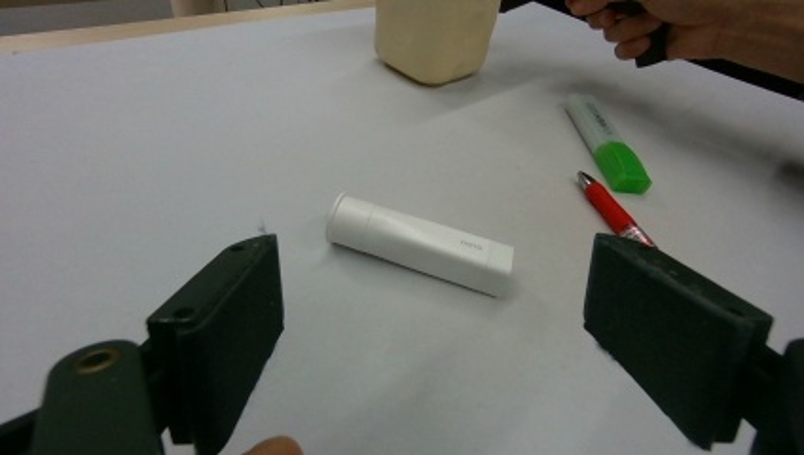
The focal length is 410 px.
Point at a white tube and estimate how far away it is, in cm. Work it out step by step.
Location: (420, 245)
Edge pixels: (328, 216), (511, 274)
Size in pixels = √((511 − 328)² + (274 − 216)²) = 192 px
Real size ≈ 8.9 cm
Distance = focal length × real size / size in pixels = 410 × 8.9 / 192 = 19.0 cm
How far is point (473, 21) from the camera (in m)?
0.332
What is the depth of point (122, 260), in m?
0.189
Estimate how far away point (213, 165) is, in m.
0.247
